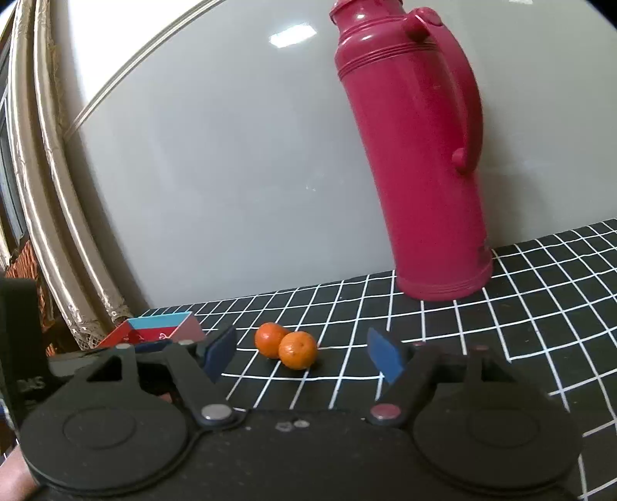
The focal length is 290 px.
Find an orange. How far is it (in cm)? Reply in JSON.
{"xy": [299, 347], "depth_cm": 26.9}
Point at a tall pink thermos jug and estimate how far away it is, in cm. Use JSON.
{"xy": [405, 73], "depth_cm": 21.8}
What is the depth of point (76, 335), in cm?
59.5
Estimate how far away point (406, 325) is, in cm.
29.1
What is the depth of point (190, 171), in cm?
49.2
